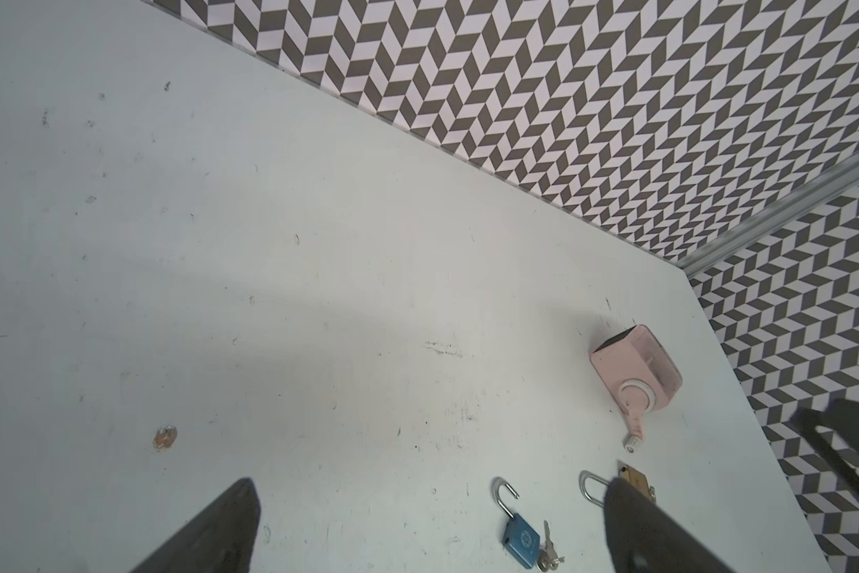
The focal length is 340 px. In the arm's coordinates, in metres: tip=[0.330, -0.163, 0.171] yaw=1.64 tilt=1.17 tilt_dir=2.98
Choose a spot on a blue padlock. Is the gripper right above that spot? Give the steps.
Blue padlock: pixel (522, 542)
Spot straight below the gripper: (295, 544)
Error right in the image ~ 0.163 m
Error up in the image ~ 0.006 m
Image right, in the arm's axes = (cos(yaw), sin(yaw)) = (cos(1.64), sin(1.64)) = (-0.069, 0.998)
Image up, in the arm's axes = (-sin(yaw), cos(yaw)) = (-0.998, -0.069)
Move = error right * image right + error up * image up = 0.163 * (-0.069, 0.998) + 0.006 * (-0.998, -0.069) = (-0.017, 0.162) m
New position = tip + move = (0.330, -0.163) + (-0.017, 0.162) = (0.313, -0.001) m
Length of the move = sqrt((-0.017)**2 + 0.162**2) = 0.163 m
Lined up (within 0.02 m)? 0.163 >= 0.02, so no
